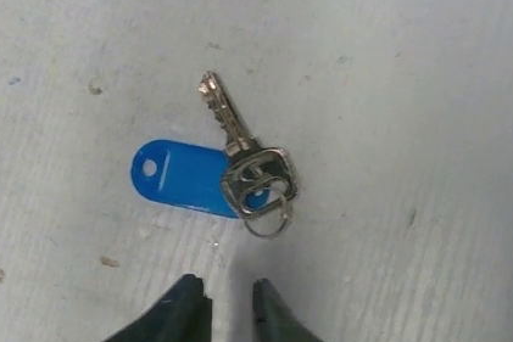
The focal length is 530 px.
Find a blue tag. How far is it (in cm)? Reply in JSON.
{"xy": [178, 169], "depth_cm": 18.3}
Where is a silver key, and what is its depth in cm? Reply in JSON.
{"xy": [261, 172], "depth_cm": 17.9}
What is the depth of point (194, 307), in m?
0.119
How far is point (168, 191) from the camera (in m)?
0.183
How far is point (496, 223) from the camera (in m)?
0.176
